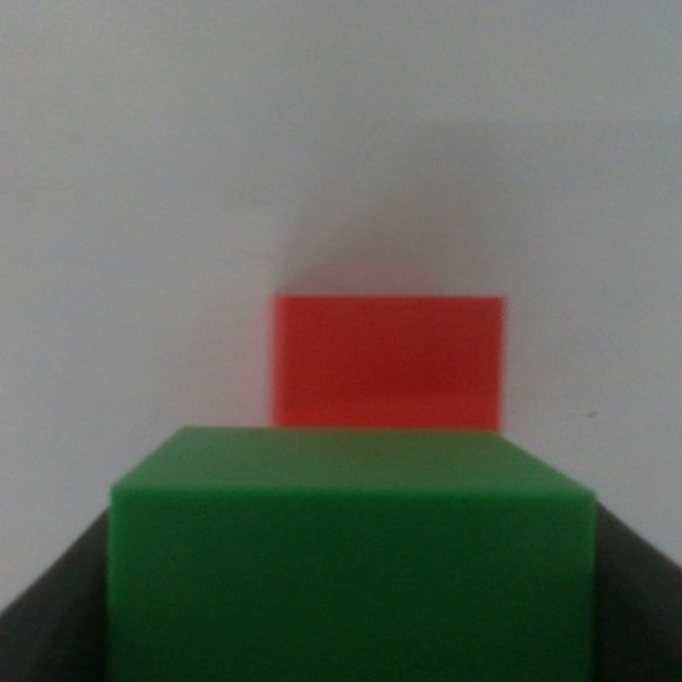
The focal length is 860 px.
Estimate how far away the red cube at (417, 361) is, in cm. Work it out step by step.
Physical size ≈ 5.6 cm
Endpoints: (274, 359), (503, 363)
Apparent size = √((503 − 274)² + (363 − 359)²) = 229 px
Distance from the camera = focal length × physical size / apparent size = 860 × 5.6 / 229 = 21.0 cm
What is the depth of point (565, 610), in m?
0.099
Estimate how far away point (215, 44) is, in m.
0.224
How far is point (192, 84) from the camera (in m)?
0.224
